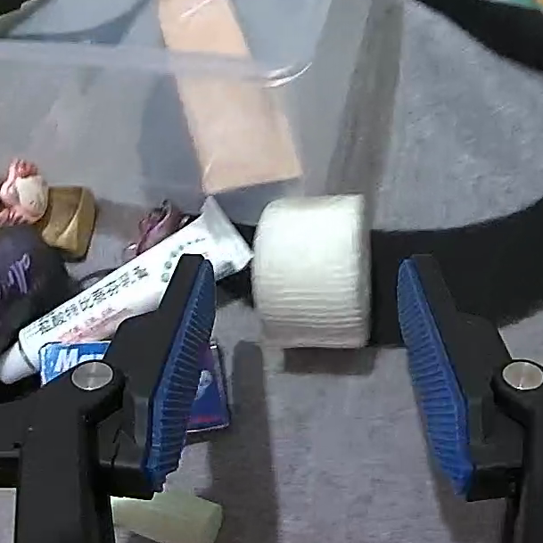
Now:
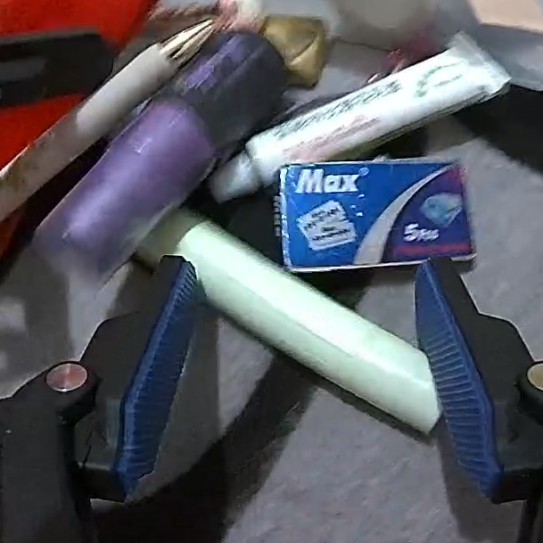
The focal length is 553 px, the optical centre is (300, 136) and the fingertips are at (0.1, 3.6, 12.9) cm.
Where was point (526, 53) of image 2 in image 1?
[277, 204]
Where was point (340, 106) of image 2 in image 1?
[93, 296]
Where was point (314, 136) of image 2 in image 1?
[72, 328]
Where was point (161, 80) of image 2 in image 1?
out of view
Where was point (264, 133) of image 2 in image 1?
[31, 325]
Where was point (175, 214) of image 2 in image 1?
out of view
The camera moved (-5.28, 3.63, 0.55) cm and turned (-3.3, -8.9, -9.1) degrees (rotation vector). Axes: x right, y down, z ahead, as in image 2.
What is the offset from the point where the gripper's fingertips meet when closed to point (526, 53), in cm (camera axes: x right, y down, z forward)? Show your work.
In image 1: (277, 204)
Lens distortion: too large to triangulate
Depth by eye: about 15.7 cm
Right of the camera: about 6.9 cm
Down from the camera: about -2.6 cm
Offset = (right, down, depth) - fingertips = (6.9, -2.6, 15.7) - (0.1, 3.6, 12.9) = (6.8, -6.2, 2.8) cm
Between the fingers? no
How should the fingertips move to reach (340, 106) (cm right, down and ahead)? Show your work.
In image 1: (93, 296)
Lens distortion: too large to triangulate
Depth by eye: about 14.9 cm
Right of the camera = (x - centre x) * depth / focal length = (340 - 300) * 14.9 / 553 = 1.1 cm
Down from the camera = (y - centre y) * depth / focal length = (106 - 136) * 14.9 / 553 = -0.8 cm
Offset = (right, down, depth) - fingertips = (1.1, -0.8, 14.9) - (0.1, 3.6, 12.9) = (1.0, -4.4, 2.0) cm
Between the fingers? no
